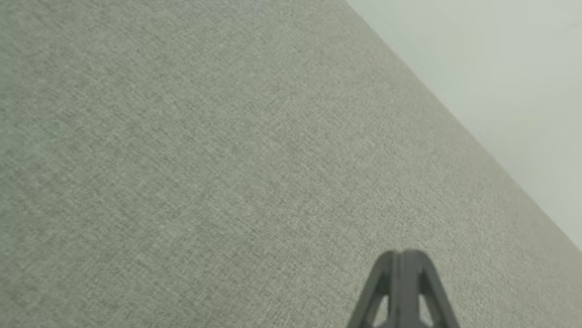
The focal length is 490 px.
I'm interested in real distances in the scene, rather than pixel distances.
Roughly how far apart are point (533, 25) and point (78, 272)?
521mm

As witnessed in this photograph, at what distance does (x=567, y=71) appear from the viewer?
519mm

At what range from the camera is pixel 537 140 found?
0.56 meters

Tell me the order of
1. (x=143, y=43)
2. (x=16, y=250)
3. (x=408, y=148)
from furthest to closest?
(x=408, y=148), (x=143, y=43), (x=16, y=250)

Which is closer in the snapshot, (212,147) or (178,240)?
(178,240)

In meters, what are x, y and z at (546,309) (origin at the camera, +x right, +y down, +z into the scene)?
(0.169, 0.096, 0.291)

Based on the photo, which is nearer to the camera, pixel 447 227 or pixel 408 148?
pixel 447 227

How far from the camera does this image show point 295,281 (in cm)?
19.6

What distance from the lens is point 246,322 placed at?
17.6 cm

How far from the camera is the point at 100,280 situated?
0.527 feet

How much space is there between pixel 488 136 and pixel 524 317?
0.36 meters

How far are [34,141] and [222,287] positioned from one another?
77 millimetres

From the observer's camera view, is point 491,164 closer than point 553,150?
Yes

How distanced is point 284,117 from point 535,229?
0.796ft

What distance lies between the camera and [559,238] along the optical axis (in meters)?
0.40

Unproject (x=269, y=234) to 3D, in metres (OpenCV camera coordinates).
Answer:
(-0.008, 0.029, 0.204)

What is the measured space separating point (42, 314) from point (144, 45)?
127mm

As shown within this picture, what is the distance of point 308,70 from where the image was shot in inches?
11.63

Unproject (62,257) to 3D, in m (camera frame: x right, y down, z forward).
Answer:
(-0.067, 0.029, 0.160)

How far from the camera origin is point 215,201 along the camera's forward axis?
20.0cm

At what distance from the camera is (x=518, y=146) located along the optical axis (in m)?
0.58

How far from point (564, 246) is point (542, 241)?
49 millimetres

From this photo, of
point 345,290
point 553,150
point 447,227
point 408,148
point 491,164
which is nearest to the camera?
point 345,290
